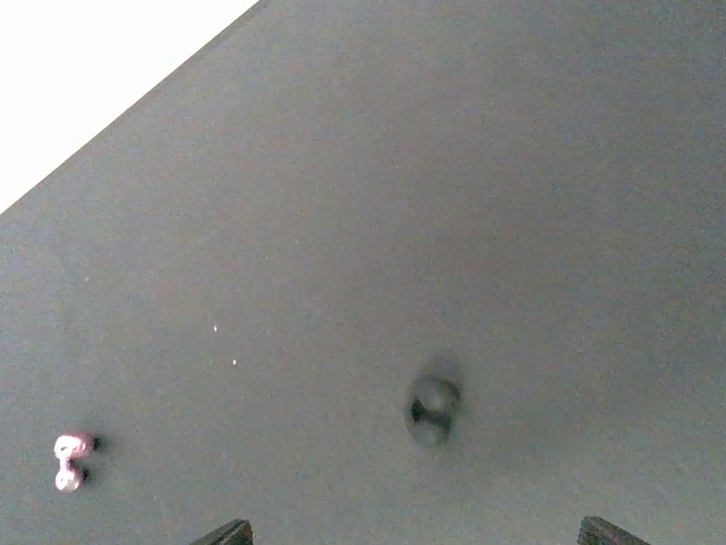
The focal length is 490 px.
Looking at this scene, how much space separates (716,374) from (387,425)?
0.13 m

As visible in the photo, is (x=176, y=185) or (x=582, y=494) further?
(x=176, y=185)

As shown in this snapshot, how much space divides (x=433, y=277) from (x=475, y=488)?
0.293 ft

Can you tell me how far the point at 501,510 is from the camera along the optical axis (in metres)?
0.18

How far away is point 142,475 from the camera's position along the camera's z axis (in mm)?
260

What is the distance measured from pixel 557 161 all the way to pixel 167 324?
22.4cm

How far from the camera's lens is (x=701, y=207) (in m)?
0.18

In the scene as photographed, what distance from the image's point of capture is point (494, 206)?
218mm

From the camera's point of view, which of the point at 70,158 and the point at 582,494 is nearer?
the point at 582,494

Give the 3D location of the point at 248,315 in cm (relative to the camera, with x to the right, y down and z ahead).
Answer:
(-5.9, 2.2, 26.2)

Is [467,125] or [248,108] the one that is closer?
[467,125]

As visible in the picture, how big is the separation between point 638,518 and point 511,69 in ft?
0.66

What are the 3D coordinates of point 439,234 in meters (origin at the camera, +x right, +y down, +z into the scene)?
(0.036, -0.018, 0.227)

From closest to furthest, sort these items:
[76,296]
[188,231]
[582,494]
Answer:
[582,494], [188,231], [76,296]

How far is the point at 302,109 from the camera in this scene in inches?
11.54

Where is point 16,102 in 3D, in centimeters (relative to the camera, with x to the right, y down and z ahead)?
(-23.3, -11.4, 34.8)

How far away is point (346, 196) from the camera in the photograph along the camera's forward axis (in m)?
0.26

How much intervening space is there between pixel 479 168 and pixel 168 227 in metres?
0.19

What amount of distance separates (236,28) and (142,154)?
0.357 feet

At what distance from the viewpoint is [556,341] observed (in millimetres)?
189

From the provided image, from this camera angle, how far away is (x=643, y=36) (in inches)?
8.32

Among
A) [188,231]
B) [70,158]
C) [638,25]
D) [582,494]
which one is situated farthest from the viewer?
[70,158]

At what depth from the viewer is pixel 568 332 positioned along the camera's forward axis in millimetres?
188
